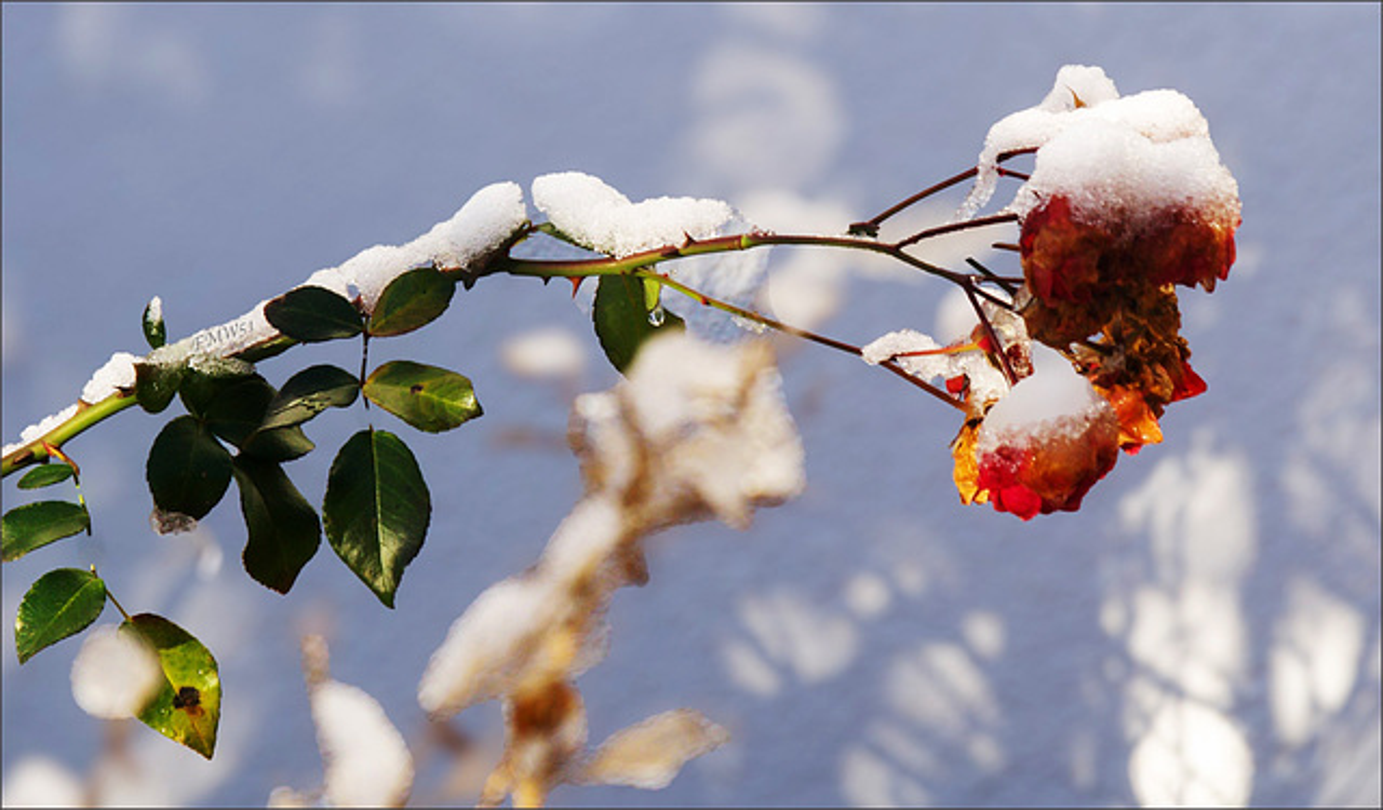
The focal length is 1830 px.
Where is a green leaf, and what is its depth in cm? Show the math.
Location: (377, 508)
Endpoints: (372, 430), (385, 605)
Span in the image = sqrt((385 - 372)^2 + (605 - 430)^2) = 175 px
True span ≈ 4.1 cm
Depth = focal length * true span / span in the image = 1830 * 4.1 / 175 = 42.9 cm
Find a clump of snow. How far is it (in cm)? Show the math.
Location: (1109, 154)
Endpoints: (986, 141), (1232, 176)
Span in the image = sqrt((1232 - 986)^2 + (176 - 141)^2) = 248 px
True span ≈ 5.3 cm
Depth = focal length * true span / span in the image = 1830 * 5.3 / 248 = 39.1 cm
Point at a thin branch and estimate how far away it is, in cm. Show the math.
Location: (796, 331)
Endpoints: (640, 271), (964, 409)
Span in the image = sqrt((964 - 640)^2 + (409 - 271)^2) = 352 px
True span ≈ 8.2 cm
Depth = focal length * true span / span in the image = 1830 * 8.2 / 352 = 42.6 cm
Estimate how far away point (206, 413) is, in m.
0.44
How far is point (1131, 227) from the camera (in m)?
0.38
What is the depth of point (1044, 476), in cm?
40.6
